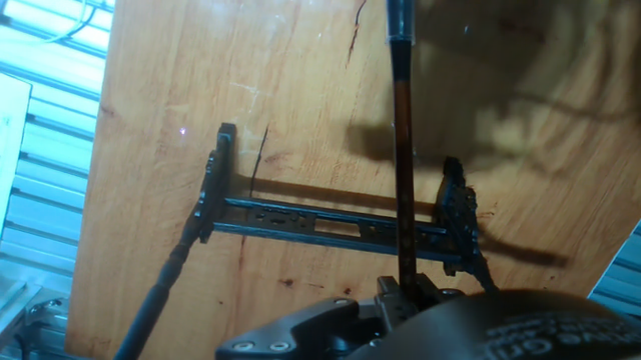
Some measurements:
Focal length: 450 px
Q1. With the spot at pixel (267,35) as zero, what's the depth of the spot at pixel (237,245)? Measure in cm. Just the number.
A1. 9.1

Q2. Which sits in front relative to the camera, the spot at pixel (454,95) or the spot at pixel (491,265)?
A2. spot at pixel (454,95)

Q3. In this picture, how far from the camera is the spot at pixel (330,57)? Measure in cm. Just the number.
A3. 44.5

